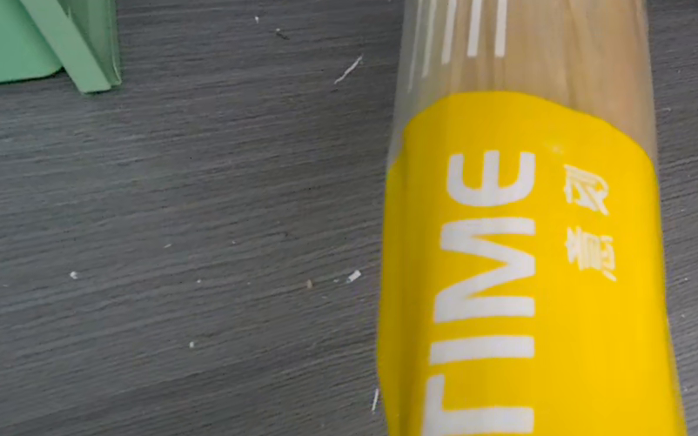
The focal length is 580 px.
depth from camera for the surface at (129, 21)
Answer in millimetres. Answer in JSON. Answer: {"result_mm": 369}
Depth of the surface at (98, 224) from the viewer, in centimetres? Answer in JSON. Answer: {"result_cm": 31.4}
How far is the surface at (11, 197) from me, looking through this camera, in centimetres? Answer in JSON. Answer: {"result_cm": 32.3}
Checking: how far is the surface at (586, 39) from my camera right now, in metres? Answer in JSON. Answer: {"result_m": 0.109}
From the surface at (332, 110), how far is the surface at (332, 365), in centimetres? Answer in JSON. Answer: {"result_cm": 13.1}
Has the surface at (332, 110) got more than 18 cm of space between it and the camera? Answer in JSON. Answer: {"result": true}
